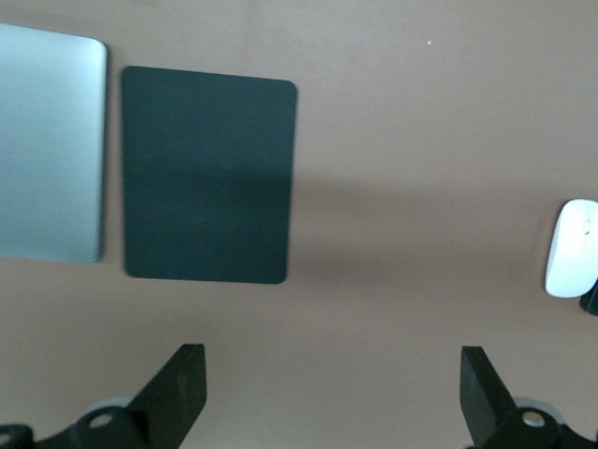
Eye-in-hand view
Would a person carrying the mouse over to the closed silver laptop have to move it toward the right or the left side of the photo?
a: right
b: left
b
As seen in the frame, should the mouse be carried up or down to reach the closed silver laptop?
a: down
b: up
b
